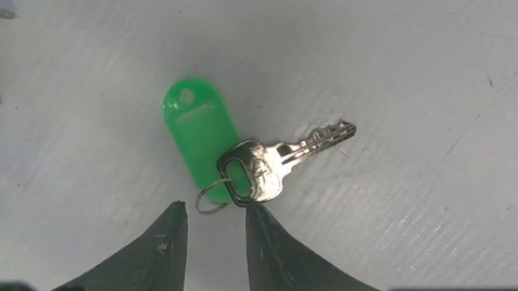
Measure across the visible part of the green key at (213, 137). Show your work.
Real size ≈ 2.2 cm
Edge pixels: (181, 154), (234, 127)
Size in the image = √((234 - 181)² + (154 - 127)²) = 59 px
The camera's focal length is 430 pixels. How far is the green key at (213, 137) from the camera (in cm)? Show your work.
Depth = focal length × real size / size in the image = 430 × 2.2 / 59 = 16.0 cm
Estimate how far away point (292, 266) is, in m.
0.09
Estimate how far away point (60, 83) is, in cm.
15.3
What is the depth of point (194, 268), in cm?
16.4
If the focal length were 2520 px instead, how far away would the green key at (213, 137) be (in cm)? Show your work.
Depth = focal length × real size / size in the image = 2520 × 2.2 / 59 = 94.0 cm
